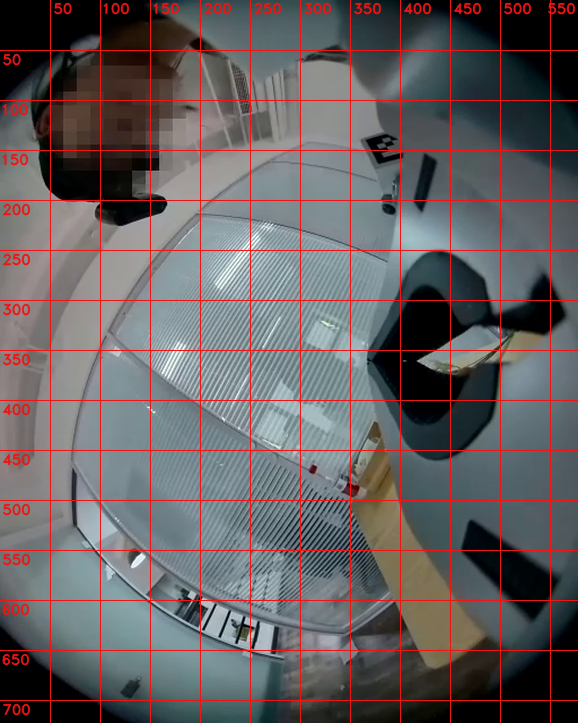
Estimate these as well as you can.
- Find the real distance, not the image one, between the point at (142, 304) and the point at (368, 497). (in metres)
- 1.533m.
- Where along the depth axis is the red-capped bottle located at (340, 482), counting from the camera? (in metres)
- 0.508m.
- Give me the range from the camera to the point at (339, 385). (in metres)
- 0.664m.
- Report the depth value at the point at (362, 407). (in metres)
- 0.636m.
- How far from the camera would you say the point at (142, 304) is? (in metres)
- 0.876m.
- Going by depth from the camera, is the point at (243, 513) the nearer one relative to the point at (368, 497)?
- No.
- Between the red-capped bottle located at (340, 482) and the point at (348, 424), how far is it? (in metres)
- 0.222m.
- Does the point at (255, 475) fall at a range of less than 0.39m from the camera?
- No.
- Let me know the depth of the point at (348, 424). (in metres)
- 0.631m.
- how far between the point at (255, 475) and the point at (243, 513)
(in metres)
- 0.205m.
